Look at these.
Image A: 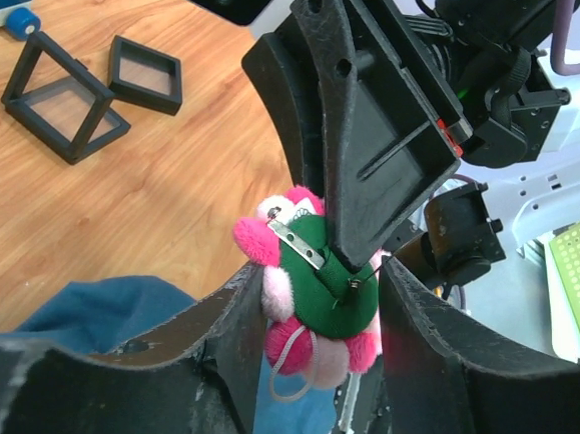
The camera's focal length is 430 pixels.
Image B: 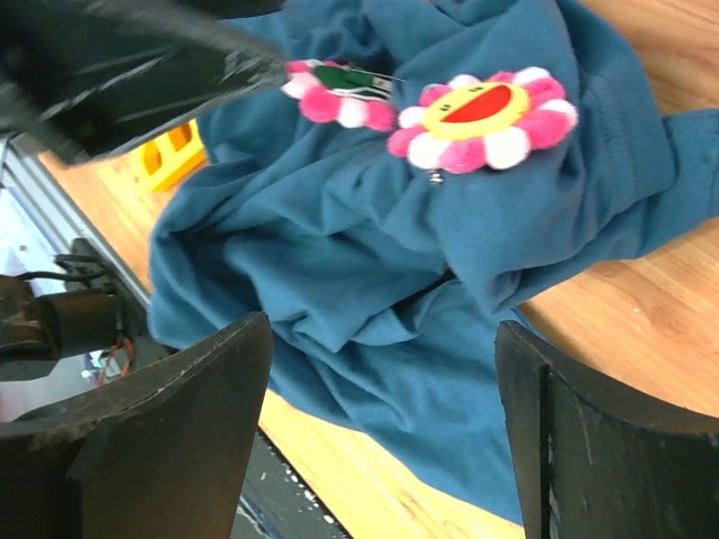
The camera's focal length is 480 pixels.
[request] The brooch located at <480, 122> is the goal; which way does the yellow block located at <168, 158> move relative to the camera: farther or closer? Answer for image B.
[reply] Closer.
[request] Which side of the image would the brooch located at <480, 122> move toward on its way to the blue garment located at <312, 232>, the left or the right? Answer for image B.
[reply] Left.
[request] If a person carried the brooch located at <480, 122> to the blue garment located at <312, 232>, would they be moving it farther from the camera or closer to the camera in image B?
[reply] Farther.
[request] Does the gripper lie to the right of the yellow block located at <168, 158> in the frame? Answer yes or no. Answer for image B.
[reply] Yes.
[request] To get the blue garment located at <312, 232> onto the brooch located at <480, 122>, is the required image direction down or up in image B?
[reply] Up.
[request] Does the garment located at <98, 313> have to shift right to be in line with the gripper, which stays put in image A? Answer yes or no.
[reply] Yes.
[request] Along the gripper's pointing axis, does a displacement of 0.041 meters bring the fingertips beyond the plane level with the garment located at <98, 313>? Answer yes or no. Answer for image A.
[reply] Yes.
